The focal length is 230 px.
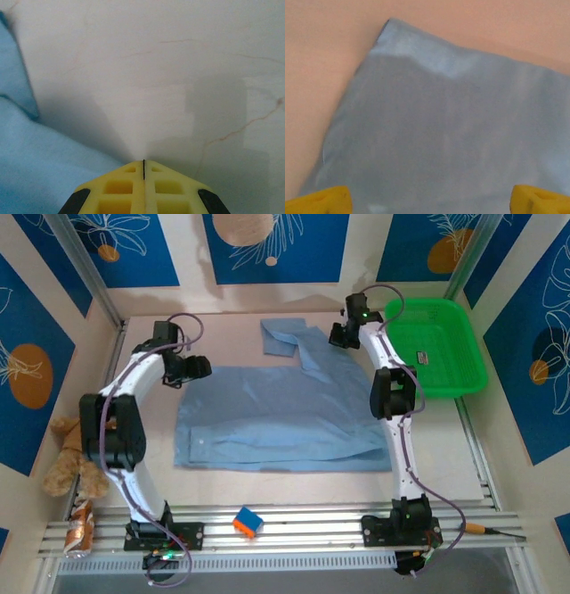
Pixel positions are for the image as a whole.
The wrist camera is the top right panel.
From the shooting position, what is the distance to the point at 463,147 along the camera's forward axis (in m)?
0.185

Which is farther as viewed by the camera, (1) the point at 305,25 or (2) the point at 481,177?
(2) the point at 481,177

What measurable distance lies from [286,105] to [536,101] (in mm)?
197

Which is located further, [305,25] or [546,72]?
[546,72]

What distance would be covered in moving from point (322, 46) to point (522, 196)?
0.147 m

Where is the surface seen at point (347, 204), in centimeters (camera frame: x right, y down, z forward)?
(-3.2, 3.9, 9.1)

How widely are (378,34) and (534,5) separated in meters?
0.137

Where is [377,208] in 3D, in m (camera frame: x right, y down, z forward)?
(-0.037, 0.076, 0.167)

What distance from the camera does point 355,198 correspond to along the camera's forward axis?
0.163 meters

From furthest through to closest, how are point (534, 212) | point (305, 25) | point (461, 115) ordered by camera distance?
point (461, 115)
point (305, 25)
point (534, 212)

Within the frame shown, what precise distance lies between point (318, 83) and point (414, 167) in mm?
92

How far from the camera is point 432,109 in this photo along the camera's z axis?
177mm

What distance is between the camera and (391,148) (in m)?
0.169

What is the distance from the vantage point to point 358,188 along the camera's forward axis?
0.535 feet

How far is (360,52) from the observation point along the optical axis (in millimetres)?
161

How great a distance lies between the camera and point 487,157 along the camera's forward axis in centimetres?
19.1

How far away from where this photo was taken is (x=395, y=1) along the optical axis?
0.167 meters
